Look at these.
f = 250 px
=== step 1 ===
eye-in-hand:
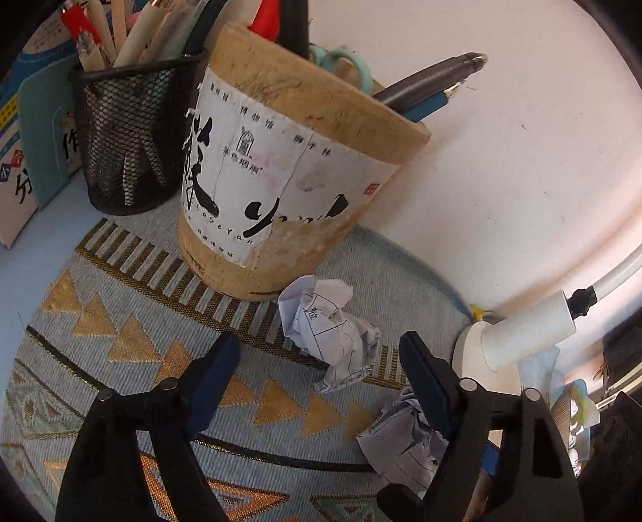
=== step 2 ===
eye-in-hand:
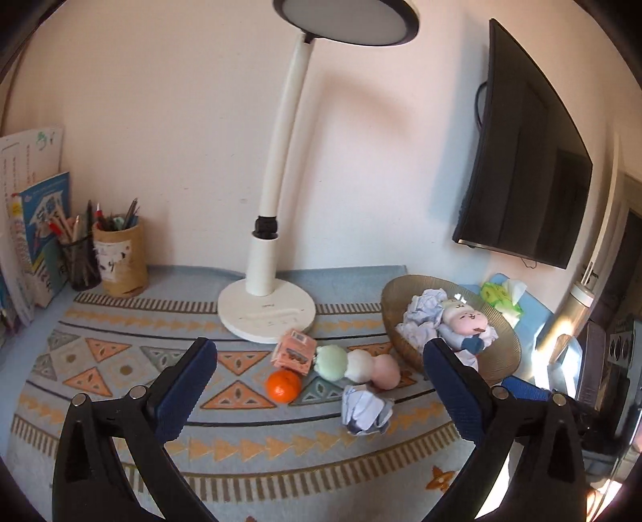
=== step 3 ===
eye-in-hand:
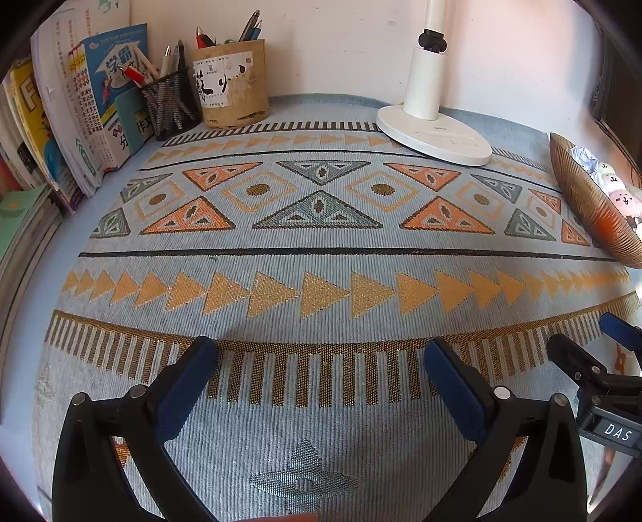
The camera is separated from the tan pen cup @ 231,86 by twenty-two centimetres.
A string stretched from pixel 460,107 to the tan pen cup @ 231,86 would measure thirty-five centimetres.
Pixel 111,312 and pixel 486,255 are twenty-six centimetres apart.
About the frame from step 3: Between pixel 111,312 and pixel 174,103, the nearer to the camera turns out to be pixel 111,312.
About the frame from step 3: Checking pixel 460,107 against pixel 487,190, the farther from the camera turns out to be pixel 460,107.
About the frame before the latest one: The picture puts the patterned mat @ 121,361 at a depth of twenty-two centimetres.
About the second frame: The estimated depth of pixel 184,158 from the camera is thirty-three centimetres.
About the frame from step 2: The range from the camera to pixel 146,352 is twenty-five centimetres.
